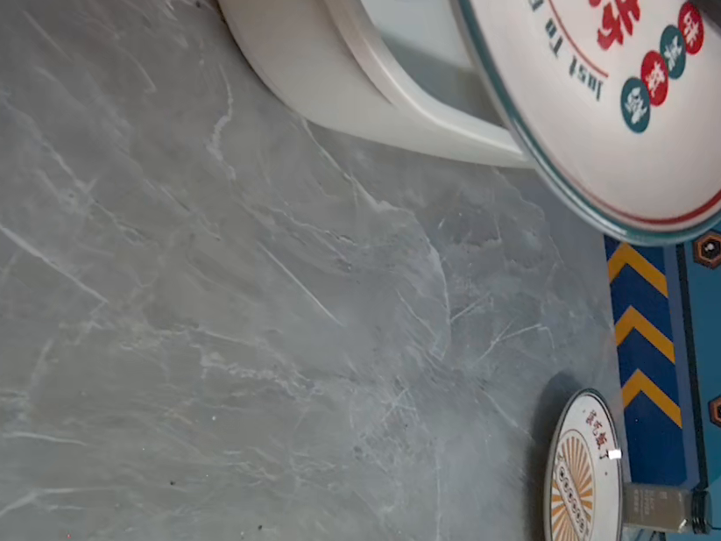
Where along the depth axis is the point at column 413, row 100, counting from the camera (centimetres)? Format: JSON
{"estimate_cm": 24.5}
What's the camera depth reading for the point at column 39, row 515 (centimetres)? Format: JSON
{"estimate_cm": 20.9}
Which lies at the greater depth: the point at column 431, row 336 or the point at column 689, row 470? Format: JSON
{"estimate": "point at column 689, row 470"}
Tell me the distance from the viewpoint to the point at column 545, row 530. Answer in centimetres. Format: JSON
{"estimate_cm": 45.9}
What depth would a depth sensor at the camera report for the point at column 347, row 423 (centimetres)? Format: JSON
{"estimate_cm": 32.5}
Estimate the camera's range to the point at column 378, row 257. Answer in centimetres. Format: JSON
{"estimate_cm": 36.1}
